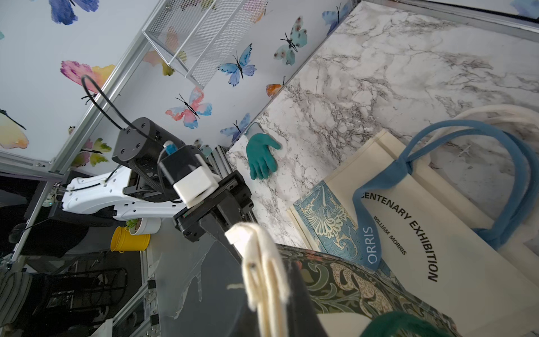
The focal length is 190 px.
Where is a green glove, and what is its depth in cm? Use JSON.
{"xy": [261, 159], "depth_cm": 63.1}
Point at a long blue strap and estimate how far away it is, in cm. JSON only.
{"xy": [377, 184], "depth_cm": 41.5}
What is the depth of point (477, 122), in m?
0.33
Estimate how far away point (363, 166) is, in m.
0.45
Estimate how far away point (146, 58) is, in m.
0.52
